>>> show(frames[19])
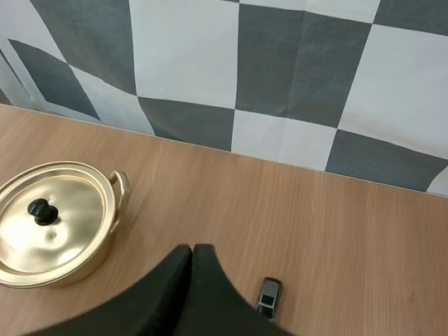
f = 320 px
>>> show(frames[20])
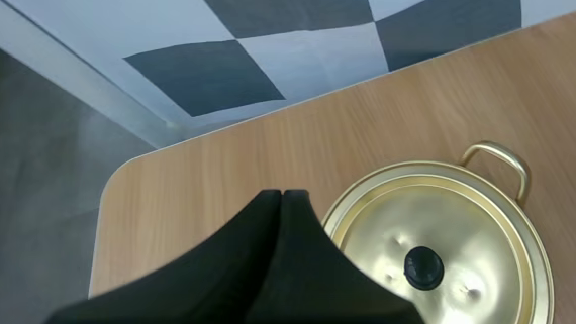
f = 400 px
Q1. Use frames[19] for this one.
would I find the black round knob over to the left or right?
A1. left

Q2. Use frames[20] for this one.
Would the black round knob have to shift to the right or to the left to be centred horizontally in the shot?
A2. left

